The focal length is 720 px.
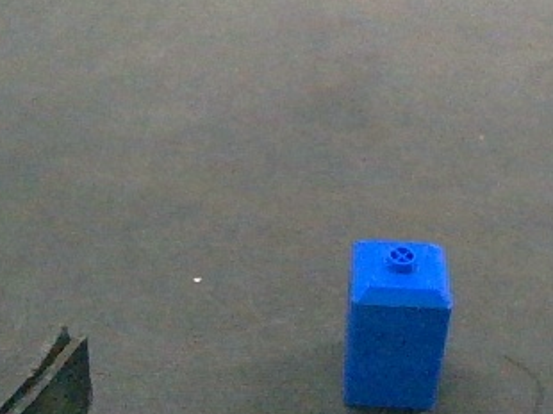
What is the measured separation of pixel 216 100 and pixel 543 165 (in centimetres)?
28.8

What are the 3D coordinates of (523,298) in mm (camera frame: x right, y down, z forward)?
(146, 54, 418)

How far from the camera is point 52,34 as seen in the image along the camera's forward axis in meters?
0.785

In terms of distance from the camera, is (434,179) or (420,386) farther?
(434,179)

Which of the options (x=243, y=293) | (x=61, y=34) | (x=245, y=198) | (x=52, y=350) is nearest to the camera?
(x=52, y=350)

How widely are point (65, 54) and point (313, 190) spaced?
0.356 m

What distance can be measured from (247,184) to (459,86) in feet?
0.890

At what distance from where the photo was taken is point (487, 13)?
87.8cm

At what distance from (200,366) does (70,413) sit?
0.288 metres

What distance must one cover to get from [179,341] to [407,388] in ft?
0.409

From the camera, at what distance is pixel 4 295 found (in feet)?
1.394

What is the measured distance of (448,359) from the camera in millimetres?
377

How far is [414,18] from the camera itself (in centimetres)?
85.6

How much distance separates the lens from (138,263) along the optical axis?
1.472ft

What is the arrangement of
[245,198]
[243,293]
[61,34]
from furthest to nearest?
[61,34] > [245,198] > [243,293]

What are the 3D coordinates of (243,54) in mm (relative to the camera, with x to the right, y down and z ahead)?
(-34, -159, 745)

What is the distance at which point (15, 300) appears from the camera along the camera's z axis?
42.2 centimetres

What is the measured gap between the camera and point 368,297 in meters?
0.316

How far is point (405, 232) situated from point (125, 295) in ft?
0.599

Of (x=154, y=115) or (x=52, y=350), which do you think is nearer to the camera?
(x=52, y=350)

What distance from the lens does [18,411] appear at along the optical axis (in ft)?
0.280

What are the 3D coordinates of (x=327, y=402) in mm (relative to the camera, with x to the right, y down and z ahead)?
(25, 95, 355)

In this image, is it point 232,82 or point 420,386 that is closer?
point 420,386
